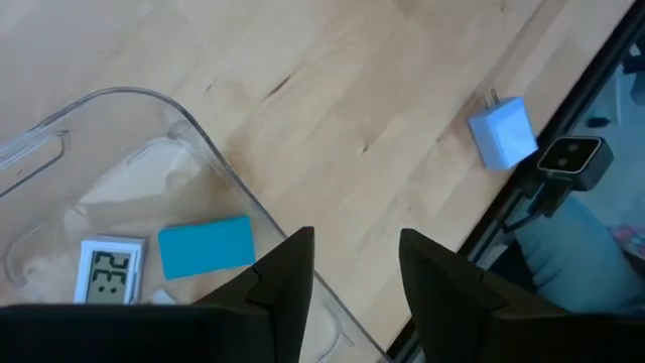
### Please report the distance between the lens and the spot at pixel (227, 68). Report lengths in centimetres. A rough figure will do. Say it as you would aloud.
Twenty-four centimetres

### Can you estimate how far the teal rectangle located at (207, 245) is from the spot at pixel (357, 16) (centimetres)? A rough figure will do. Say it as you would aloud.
Twenty-two centimetres

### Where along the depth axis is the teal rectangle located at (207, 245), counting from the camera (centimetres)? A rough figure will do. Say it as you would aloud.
Twenty-three centimetres

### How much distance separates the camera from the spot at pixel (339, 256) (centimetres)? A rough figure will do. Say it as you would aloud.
Twenty-eight centimetres

